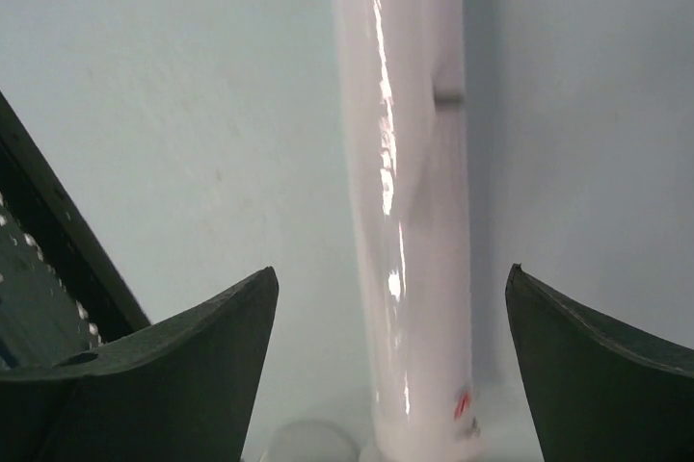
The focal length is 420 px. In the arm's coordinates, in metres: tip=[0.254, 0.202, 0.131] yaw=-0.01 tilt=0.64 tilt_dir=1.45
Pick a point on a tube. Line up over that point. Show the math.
Tube: pixel (406, 192)
Spot straight below the gripper: (381, 233)
Gap right in the image ≈ 0.013 m
Gap up in the image ≈ 0.022 m
Image right, in the arm's axes = (cos(yaw), sin(yaw)) = (cos(-0.01), sin(-0.01)) = (1.000, -0.010)
Image up, in the arm's axes = (-sin(yaw), cos(yaw)) = (0.010, 1.000)
Move = gap right × image right + gap up × image up = 0.013 × (1.000, -0.010) + 0.022 × (0.010, 1.000) = (0.013, 0.022) m
New position = tip + move = (0.254, 0.202) + (0.013, 0.022) = (0.267, 0.224) m
Length of the move = √(0.013² + 0.022²) = 0.026 m
Already lined up (within 0.02 m)? 0.026 ≥ 0.02, so no
